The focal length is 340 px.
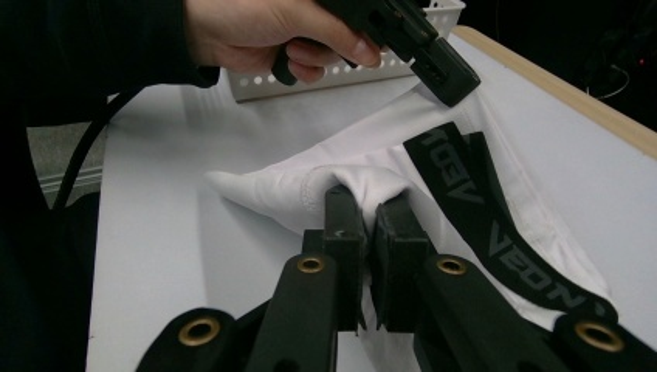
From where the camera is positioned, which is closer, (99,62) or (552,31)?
(99,62)

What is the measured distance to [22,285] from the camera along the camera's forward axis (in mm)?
224

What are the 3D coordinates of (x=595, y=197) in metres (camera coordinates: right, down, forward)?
(0.235, 0.010, 0.293)

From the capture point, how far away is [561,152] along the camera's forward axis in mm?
337

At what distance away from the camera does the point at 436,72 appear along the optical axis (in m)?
0.21

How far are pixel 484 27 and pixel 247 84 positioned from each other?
1.40 metres

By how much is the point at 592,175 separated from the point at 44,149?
1.65 m

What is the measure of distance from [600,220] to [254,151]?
0.30m

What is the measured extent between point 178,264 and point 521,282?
0.745 ft

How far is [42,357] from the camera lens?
0.20m

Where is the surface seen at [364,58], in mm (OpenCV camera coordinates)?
(25, -85, 225)

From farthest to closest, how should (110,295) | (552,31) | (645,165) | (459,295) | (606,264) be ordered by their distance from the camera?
(552,31) > (645,165) > (606,264) > (110,295) > (459,295)

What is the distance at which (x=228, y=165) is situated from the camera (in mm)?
304

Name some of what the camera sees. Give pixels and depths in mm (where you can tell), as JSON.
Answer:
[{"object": "garment", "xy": [364, 182], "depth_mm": 100}, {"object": "waistband", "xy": [482, 203]}]

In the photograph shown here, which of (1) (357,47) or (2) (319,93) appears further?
(2) (319,93)

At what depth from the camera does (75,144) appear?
51.15 inches

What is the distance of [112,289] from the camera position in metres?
0.22

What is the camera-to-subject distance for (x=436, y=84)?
0.716 feet
